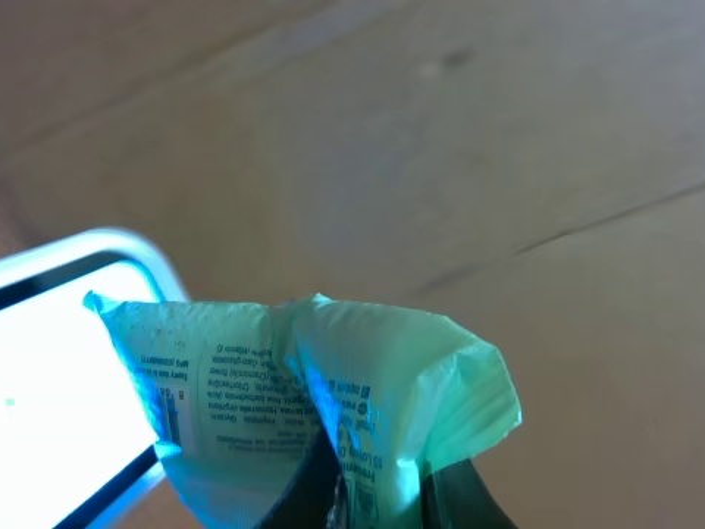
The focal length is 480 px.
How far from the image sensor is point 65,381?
149 mm

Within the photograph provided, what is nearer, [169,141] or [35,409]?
[35,409]

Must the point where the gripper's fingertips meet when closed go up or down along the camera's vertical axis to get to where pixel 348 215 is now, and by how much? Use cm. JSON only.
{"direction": "up", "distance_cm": 6.0}

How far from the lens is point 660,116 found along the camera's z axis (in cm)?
21.2

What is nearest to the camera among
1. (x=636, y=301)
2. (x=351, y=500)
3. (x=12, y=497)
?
(x=351, y=500)

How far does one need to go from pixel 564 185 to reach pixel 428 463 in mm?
194

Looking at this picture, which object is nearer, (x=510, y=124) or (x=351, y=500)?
(x=351, y=500)

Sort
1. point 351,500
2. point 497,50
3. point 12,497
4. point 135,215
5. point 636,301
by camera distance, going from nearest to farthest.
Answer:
point 351,500 → point 12,497 → point 497,50 → point 636,301 → point 135,215

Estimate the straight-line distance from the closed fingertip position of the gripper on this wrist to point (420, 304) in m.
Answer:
0.163

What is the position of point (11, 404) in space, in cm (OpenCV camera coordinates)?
(-9.3, 3.8, 13.7)

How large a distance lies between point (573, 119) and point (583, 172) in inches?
1.02

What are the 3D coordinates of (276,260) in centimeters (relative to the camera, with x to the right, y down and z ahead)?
(-4.0, -0.2, 25.7)

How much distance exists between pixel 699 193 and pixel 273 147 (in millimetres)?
211

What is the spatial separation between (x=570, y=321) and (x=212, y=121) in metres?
0.211

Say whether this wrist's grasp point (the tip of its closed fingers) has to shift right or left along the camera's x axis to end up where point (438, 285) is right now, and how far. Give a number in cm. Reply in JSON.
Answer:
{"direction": "right", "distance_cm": 3.9}

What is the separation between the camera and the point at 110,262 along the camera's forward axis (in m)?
0.170

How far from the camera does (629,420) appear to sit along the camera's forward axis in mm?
257

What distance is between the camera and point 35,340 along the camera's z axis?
146mm

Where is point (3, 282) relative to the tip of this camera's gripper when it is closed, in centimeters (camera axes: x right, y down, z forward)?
(-10.8, -2.9, 5.0)

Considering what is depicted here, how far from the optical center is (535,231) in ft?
0.771

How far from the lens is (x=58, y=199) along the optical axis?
262 mm

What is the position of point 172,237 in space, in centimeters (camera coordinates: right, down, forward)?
(-9.5, -1.5, 26.1)

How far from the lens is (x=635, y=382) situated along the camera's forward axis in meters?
0.250

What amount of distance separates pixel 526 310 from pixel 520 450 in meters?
0.087

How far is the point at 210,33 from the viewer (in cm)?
22.9

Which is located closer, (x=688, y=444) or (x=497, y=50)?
(x=497, y=50)

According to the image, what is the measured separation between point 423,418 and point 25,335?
0.129 meters
